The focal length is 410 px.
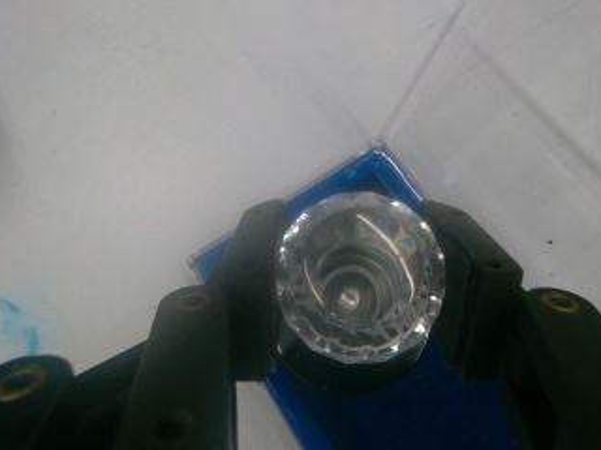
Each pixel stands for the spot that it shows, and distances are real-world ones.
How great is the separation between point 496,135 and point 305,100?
86mm

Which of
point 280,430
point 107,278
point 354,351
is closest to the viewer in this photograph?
point 354,351

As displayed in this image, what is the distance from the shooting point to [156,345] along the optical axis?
63 millimetres

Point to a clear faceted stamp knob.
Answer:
[359,276]

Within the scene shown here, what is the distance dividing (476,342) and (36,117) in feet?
0.673

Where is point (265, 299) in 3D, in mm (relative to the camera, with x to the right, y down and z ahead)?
(-6, 14, 78)

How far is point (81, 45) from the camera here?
203mm

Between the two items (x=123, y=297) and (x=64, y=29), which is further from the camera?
(x=64, y=29)

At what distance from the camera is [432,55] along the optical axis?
0.620 feet

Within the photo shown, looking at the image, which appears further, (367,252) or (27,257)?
(27,257)

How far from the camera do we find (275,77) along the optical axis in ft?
0.624

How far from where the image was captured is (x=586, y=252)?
15.4cm

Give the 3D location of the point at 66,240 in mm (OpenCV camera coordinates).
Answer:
(-95, 7, 171)

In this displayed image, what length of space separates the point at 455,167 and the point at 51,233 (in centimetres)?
17.0

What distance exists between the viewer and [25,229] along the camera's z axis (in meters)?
0.173

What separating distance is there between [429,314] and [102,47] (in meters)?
0.201

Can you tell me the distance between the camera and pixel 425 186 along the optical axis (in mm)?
168

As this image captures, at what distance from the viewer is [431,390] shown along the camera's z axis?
0.426 ft
